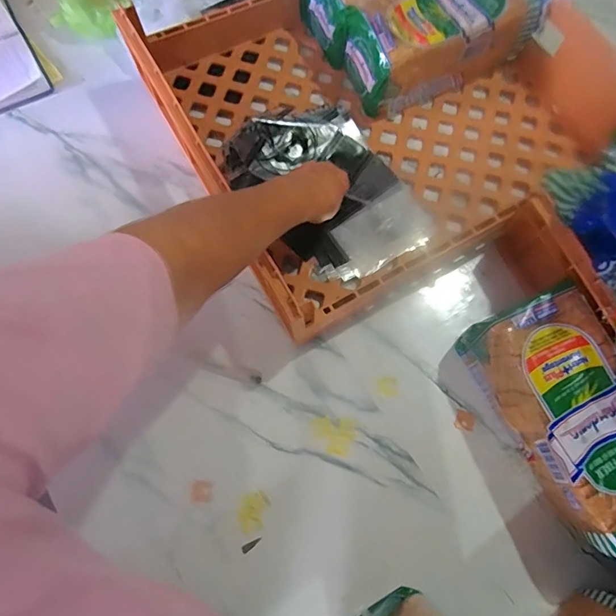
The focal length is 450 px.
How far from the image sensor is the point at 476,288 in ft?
1.952

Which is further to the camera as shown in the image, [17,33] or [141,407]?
[17,33]

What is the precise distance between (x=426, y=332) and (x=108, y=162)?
0.528 meters

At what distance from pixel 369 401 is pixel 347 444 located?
57mm

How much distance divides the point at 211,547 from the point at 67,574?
311 millimetres

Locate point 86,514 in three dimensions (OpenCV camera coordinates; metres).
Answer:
(-0.235, 0.221, 0.498)

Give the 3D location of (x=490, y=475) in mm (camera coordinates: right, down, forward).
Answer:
(218, 199, 523)

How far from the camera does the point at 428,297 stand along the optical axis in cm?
58.8

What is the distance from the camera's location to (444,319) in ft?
1.894

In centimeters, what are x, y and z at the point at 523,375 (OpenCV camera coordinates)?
(22.6, 7.1, 45.8)

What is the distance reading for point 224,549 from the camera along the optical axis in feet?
1.632

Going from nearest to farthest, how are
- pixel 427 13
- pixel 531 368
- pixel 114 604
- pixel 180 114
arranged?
pixel 114 604 < pixel 531 368 < pixel 180 114 < pixel 427 13

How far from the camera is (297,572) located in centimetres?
49.8

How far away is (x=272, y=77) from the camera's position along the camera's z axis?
0.711 m

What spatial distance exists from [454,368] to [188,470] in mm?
343

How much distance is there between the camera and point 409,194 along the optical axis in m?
0.643

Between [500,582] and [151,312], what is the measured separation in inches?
19.24

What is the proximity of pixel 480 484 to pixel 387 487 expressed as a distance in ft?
0.361

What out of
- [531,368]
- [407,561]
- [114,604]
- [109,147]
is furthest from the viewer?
[109,147]

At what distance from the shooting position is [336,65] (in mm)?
705

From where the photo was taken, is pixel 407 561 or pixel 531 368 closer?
pixel 531 368

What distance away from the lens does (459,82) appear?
697 mm

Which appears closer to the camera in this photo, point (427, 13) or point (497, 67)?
point (427, 13)
